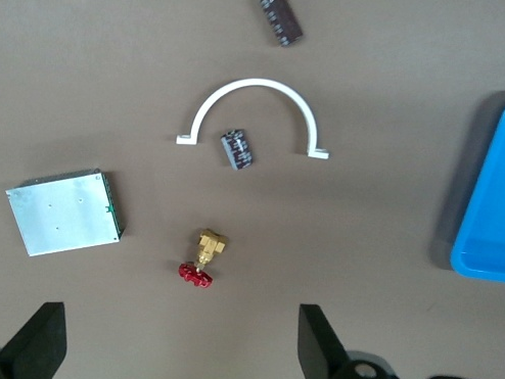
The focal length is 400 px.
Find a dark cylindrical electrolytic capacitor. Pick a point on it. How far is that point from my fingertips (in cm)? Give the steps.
Where the fingertips would meet: pixel (181, 325), depth: about 16.4 cm
Dark cylindrical electrolytic capacitor: pixel (281, 17), depth: about 46.6 cm
Forward = object depth - fingertip depth = 46.6 - 16.4 = 30.2 cm
Right of the fingertips: about 9.9 cm
Down from the fingertips: about -24.9 cm
Straight-line distance = sqrt(forward^2 + right^2 + down^2) = sqrt(30.2^2 + 9.9^2 + (-24.9)^2) = 40.4 cm
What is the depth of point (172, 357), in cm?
63.4
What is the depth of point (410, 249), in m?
0.58
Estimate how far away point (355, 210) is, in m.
0.56
